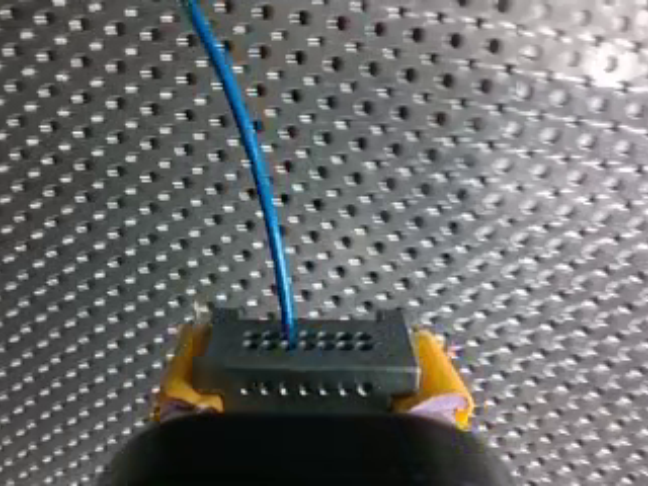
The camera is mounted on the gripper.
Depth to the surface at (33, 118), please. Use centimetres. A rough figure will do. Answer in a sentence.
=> Measured from the camera, the surface at (33, 118) is 35cm away.
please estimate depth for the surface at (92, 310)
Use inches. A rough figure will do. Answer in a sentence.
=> The camera sees the surface at (92, 310) at a depth of 16in.
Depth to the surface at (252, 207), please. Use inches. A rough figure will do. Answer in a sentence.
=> The range from the camera to the surface at (252, 207) is 14in.
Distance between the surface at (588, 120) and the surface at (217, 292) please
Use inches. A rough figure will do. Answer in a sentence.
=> A string stretched from the surface at (588, 120) to the surface at (217, 292) would measure 9in.
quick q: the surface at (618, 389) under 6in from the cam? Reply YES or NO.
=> NO
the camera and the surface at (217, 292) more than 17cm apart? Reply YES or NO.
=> YES
